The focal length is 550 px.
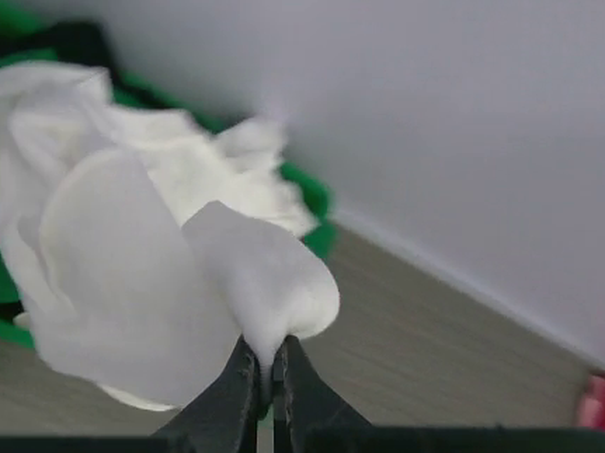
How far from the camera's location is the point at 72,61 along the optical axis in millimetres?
452

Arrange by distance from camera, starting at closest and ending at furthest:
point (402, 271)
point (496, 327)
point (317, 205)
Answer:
point (317, 205)
point (402, 271)
point (496, 327)

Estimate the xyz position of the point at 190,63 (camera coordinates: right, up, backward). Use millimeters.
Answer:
(-99, 142, -493)

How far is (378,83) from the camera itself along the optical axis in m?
0.453

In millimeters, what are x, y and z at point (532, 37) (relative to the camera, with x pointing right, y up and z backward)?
(152, 125, -379)

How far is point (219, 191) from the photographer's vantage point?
43.9 cm

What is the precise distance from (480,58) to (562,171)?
0.471ft

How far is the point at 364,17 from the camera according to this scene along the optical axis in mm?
402

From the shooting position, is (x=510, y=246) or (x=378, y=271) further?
(x=378, y=271)

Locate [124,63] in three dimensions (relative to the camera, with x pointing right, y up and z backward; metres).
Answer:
(-0.165, 0.149, -0.515)

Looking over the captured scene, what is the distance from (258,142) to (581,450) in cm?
49.0

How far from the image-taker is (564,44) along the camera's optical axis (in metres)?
0.378

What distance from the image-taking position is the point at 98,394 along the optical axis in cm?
46.7

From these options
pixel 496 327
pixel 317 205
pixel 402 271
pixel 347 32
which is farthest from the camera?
pixel 496 327

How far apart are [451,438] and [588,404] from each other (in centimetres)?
84.0

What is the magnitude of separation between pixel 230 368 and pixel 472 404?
635 mm

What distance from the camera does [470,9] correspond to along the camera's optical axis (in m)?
0.374

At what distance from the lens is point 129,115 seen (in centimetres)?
42.0

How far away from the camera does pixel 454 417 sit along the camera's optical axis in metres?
0.653

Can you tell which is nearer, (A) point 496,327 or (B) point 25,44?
(B) point 25,44

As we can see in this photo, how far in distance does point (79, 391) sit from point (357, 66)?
0.357 m

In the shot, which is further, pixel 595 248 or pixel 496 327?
pixel 496 327

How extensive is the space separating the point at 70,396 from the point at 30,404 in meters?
0.033
